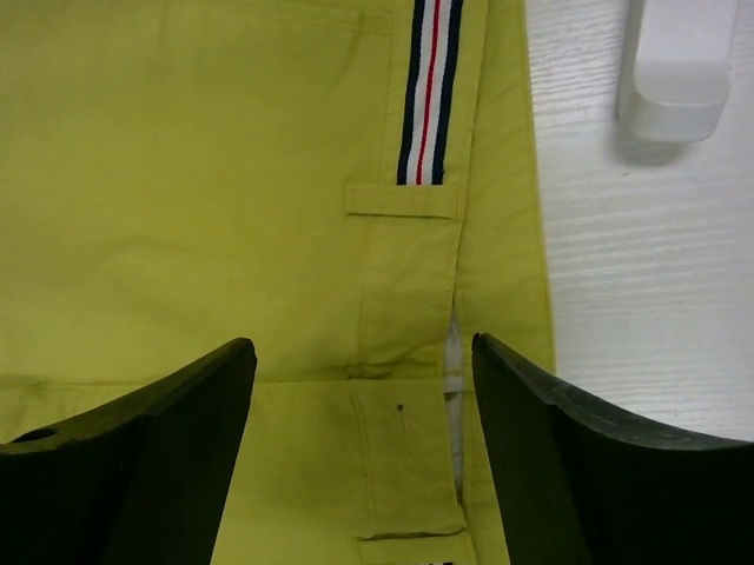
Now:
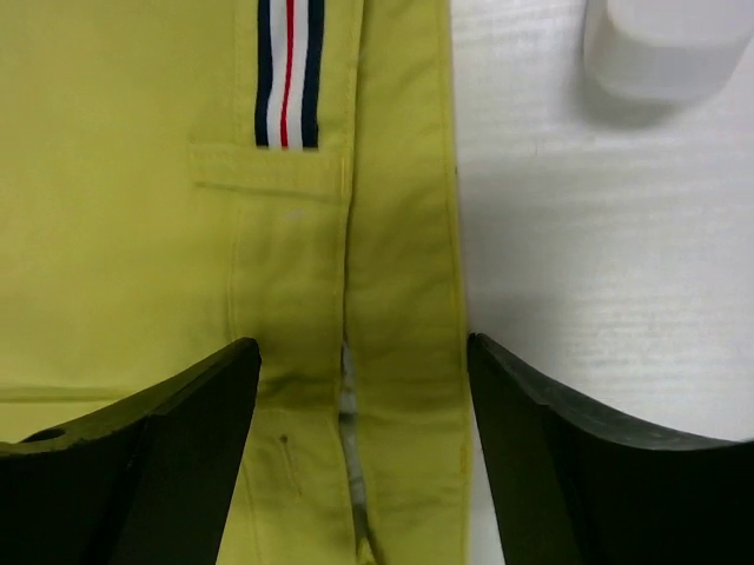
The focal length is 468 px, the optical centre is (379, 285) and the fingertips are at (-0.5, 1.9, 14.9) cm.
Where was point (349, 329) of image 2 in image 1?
[458, 317]
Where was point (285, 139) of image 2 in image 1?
[419, 179]
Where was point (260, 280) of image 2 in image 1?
[390, 281]
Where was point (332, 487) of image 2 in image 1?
[438, 451]
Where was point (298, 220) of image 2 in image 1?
[424, 235]
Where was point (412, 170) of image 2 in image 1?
[509, 199]
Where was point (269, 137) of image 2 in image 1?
[407, 178]
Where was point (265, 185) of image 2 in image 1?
[402, 211]
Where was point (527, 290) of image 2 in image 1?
[591, 283]
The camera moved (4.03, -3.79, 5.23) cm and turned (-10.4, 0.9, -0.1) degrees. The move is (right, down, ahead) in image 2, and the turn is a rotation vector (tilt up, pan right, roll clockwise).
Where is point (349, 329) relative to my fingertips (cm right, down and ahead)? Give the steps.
Match in image 1: (458, 317)
Lens distortion: small
With the camera's turn undone = (458, 317) rotated by (10.4, -0.9, 0.1) degrees = (451, 232)
Parallax in x = 451 − 349 = 102 px
Pixels from centre = 451 − 379 = 72 px
Depth = (focal length × move right − pixels from centre × move ahead) ÷ parallax = (468 × 4.03 − 72 × 5.23) ÷ 102 = (1886.04 − 376.56) ÷ 102 = 1509.48 ÷ 102 = 14.8 cm
Right of the camera = (x − centre x) × depth ÷ focal length = (349 − 379) × 14.8 ÷ 468 = -0.9 cm
Down from the camera = (y − centre y) × depth ÷ focal length = (329 − 285) × 14.8 ÷ 468 = 1.4 cm
Offset = (right, down, depth) − fingertips = (-0.9, 1.4, 14.8) − (-0.5, 1.9, 14.9) = (-0.4, -0.5, -0.1) cm
If I closed now, would that point be between the fingertips? yes
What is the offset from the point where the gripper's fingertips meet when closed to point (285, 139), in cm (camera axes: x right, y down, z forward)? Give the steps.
Match in image 1: (419, 179)
Lens distortion: small
With the camera's turn undone = (419, 179) rotated by (10.4, -0.9, 0.1) degrees = (414, 85)
Parallax in x = 414 − 285 = 129 px
Pixels from centre = 414 − 379 = 35 px
Depth = (focal length × move right − pixels from centre × move ahead) ÷ parallax = (468 × 4.03 − 35 × 5.23) ÷ 129 = (1886.04 − 183.05) ÷ 129 = 1702.99 ÷ 129 = 13.2 cm
Right of the camera = (x − centre x) × depth ÷ focal length = (285 − 379) × 13.2 ÷ 468 = -2.7 cm
Down from the camera = (y − centre y) × depth ÷ focal length = (139 − 285) × 13.2 ÷ 468 = -4.1 cm
Offset = (right, down, depth) − fingertips = (-2.7, -4.1, 13.2) − (-0.5, 1.9, 14.9) = (-2.2, -6.0, -1.7) cm
If I closed now, would that point be between the fingertips? no
